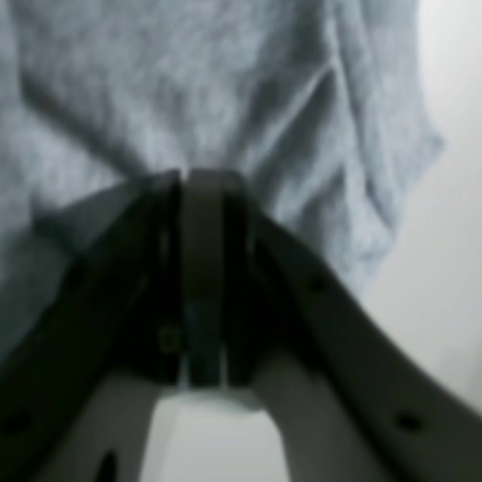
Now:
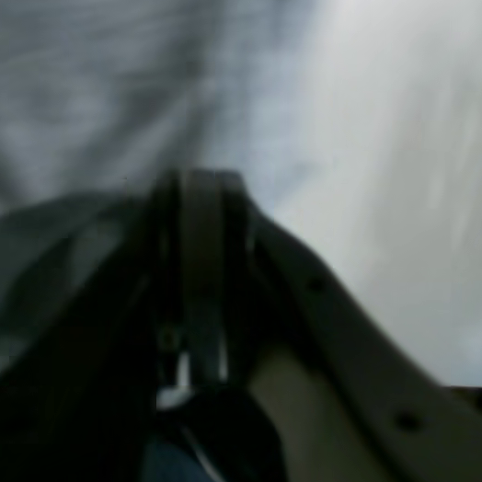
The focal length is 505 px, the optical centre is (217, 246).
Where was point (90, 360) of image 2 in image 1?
on the gripper
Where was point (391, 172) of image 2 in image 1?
hidden
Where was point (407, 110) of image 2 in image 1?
hidden
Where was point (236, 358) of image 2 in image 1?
on the gripper
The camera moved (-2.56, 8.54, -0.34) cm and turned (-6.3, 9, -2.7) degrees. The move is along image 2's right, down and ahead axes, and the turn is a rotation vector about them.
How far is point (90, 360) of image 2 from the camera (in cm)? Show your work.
Same point in image 1: it moves with the camera, so can't triangulate
Depth ≈ 6.7 cm
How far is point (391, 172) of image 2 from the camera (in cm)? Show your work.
Same point in image 1: hidden, so can't triangulate
Depth ≈ 18.5 cm
